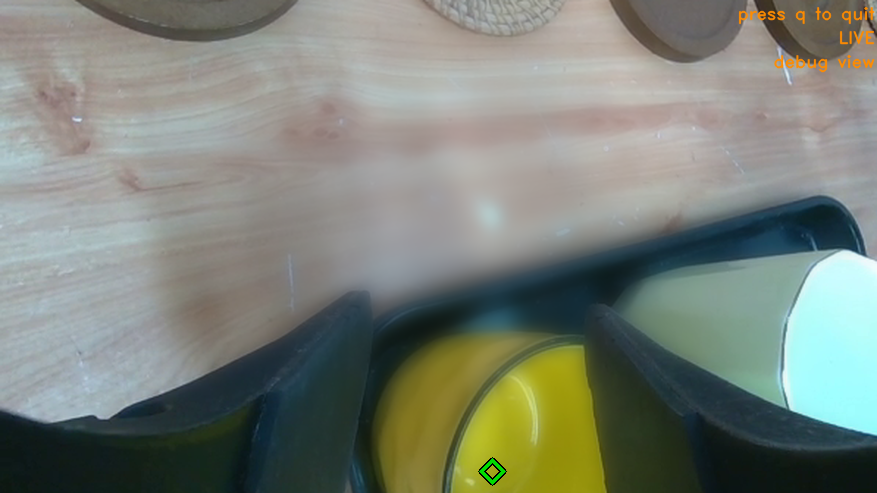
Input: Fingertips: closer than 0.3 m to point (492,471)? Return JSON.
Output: {"value": true}
